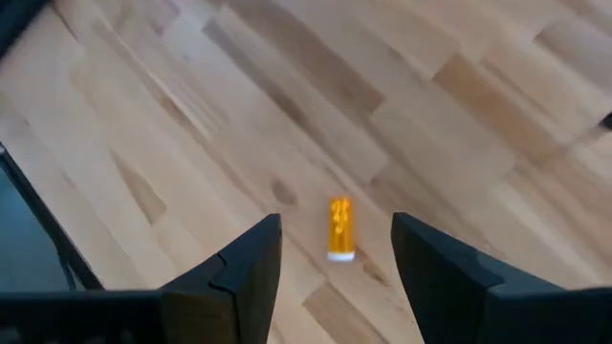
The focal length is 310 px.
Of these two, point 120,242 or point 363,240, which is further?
point 120,242

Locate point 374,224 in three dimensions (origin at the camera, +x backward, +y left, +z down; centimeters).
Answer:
(-32.5, -6.6, 5.4)

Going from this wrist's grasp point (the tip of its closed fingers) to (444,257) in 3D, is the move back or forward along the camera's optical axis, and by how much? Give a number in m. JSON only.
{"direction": "back", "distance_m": 0.036}

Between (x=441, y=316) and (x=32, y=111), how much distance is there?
565mm

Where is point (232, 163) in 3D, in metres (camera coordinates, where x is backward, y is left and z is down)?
(-0.361, 0.091, -0.010)

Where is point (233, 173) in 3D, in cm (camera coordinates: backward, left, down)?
(-36.1, 9.0, 0.1)

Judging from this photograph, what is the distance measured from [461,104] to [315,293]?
0.25 metres

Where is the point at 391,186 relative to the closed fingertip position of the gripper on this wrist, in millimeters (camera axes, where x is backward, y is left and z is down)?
(-215, -74, -4)

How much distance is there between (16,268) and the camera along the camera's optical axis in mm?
414

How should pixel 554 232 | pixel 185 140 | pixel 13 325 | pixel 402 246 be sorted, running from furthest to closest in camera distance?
1. pixel 185 140
2. pixel 554 232
3. pixel 402 246
4. pixel 13 325

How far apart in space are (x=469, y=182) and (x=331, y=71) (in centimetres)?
18.7

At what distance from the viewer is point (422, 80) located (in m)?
0.33

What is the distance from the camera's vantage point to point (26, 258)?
41.2 cm

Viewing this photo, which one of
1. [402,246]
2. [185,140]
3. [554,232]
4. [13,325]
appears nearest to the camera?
[13,325]

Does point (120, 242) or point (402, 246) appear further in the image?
point (120, 242)

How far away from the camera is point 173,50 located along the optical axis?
390 millimetres

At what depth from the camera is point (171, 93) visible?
1.266ft

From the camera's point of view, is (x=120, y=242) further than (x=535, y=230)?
Yes

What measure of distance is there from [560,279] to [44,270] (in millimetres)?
599

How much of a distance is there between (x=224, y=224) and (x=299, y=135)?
135mm

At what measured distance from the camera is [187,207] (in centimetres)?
36.9

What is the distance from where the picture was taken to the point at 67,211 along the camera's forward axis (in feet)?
1.32

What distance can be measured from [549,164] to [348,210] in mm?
199

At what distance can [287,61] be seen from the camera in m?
0.36

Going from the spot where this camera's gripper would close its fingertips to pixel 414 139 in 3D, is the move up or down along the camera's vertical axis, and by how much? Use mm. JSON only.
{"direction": "up", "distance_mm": 54}

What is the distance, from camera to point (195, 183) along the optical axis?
1.212 ft

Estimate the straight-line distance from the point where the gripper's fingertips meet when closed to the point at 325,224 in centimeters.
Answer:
22.9
